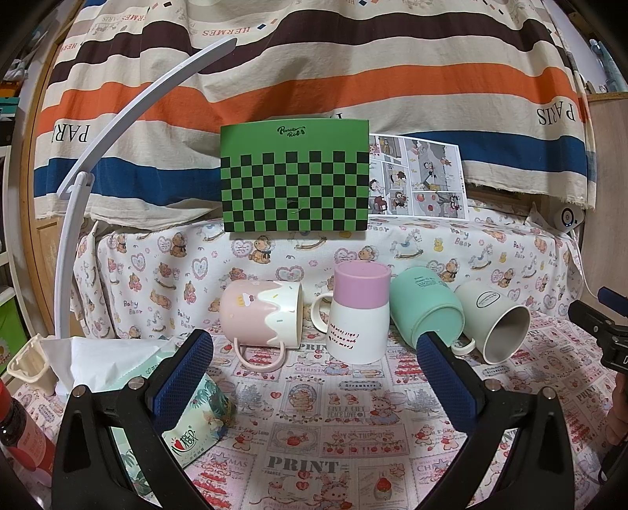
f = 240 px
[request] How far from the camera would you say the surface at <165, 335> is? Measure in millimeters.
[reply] 353 mm.
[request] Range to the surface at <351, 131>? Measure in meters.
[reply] 0.240 m.
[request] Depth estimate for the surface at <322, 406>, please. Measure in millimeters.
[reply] 201 mm.
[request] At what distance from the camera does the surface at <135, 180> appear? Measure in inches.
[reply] 11.1 in.
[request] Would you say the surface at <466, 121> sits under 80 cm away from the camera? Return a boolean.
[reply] True
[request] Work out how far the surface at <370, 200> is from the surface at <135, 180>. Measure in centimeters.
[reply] 38.3 cm.
